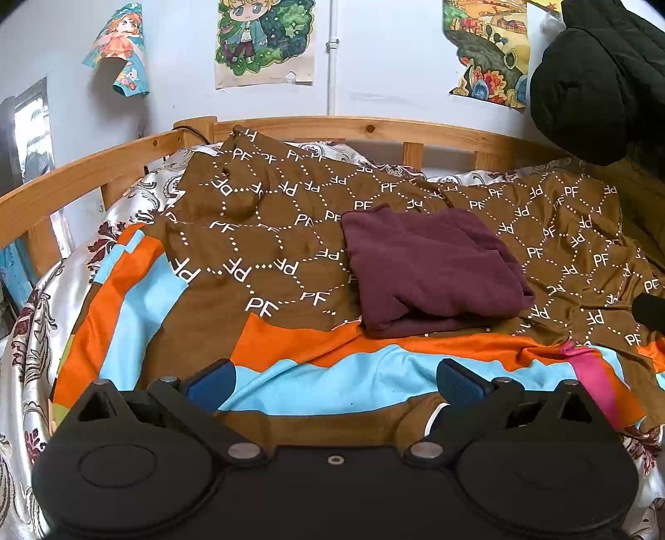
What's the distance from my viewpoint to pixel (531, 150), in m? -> 0.654 metres
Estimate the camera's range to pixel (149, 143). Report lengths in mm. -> 499 millimetres
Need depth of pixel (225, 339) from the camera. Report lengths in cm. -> 27.6 centimetres
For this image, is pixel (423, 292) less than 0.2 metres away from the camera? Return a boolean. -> false
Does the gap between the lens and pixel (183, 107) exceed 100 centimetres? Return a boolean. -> false
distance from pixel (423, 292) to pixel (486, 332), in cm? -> 10.2 centimetres
